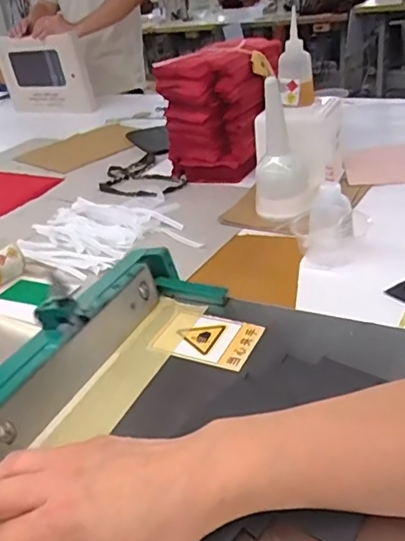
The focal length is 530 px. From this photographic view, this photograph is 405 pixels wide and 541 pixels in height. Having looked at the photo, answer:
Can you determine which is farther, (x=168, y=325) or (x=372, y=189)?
(x=372, y=189)

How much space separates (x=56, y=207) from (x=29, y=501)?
0.880m

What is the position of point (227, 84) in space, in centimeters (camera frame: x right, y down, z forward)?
(4.8, -35.4, 101.1)

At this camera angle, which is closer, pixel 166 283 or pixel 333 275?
pixel 166 283

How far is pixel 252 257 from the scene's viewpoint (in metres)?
0.861

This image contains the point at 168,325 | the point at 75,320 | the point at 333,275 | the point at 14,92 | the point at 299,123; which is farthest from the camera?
the point at 14,92

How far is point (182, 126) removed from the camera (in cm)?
110.1

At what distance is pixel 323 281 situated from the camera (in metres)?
0.797

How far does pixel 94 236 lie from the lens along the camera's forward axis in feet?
3.077

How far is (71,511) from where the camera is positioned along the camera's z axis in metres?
0.270

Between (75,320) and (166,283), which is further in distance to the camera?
(166,283)

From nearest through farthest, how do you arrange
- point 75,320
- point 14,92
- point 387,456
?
1. point 387,456
2. point 75,320
3. point 14,92

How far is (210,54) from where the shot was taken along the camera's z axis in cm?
104.2

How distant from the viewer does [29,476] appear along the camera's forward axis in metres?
0.294

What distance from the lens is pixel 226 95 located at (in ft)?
3.391

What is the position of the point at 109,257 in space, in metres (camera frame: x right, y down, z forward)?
(-0.153, -0.022, 0.876)

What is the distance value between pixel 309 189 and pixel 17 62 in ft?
4.292

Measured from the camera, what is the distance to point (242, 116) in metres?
1.049

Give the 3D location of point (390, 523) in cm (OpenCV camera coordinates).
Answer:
(10.3, 13.8, 29.7)

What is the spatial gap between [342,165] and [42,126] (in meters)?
1.270

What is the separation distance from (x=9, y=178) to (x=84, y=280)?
1.957 feet

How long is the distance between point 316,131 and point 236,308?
0.580 meters

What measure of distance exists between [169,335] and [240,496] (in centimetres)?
20.4
